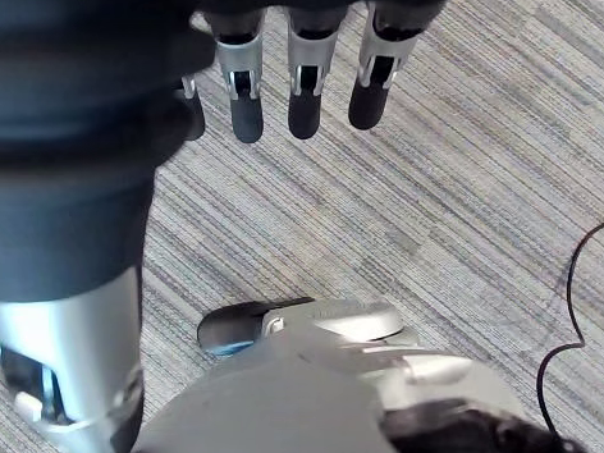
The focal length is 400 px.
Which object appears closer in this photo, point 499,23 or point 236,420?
point 236,420

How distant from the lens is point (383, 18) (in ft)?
0.419

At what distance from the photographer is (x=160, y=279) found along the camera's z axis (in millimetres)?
563

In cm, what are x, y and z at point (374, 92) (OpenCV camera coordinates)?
(3.0, -5.7, 17.4)

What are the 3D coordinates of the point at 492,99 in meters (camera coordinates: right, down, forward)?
(0.295, -0.201, 0.672)

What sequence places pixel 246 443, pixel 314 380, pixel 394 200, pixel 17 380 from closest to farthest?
pixel 17 380 < pixel 246 443 < pixel 314 380 < pixel 394 200

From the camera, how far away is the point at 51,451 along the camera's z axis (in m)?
0.520

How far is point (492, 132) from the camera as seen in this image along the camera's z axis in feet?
2.180

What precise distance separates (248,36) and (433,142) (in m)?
0.559

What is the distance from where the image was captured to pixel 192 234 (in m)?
0.575

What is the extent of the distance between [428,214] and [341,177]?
0.141m

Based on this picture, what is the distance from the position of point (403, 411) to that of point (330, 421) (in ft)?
0.074

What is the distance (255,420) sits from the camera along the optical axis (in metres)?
0.122

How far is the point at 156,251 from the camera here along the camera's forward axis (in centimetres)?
56.9

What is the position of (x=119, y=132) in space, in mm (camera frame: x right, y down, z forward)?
(-22, -12, 47)

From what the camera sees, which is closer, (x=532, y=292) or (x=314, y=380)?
(x=314, y=380)

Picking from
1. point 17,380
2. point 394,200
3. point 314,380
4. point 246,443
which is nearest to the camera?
point 17,380

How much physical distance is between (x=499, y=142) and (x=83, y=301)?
0.707 meters

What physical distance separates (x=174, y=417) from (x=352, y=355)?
9.1 centimetres

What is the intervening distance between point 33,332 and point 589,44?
89.2 centimetres

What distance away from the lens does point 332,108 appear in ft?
2.084

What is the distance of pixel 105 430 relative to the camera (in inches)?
3.10

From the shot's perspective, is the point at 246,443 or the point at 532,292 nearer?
the point at 246,443
